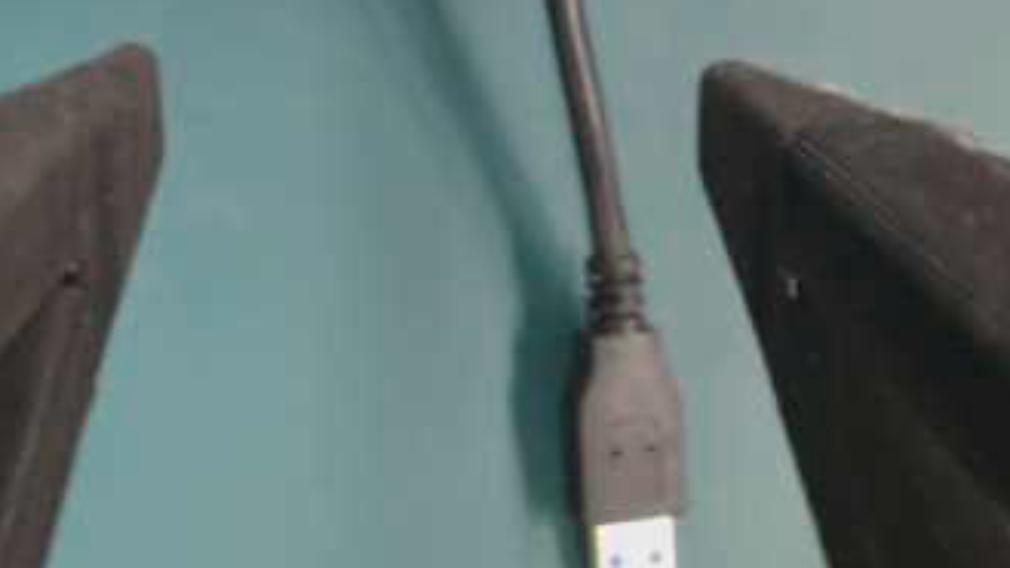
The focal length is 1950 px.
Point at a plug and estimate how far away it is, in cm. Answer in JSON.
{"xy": [633, 409], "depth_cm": 28.0}
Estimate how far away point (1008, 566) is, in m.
0.127
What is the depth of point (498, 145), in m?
0.294
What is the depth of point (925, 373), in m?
0.122
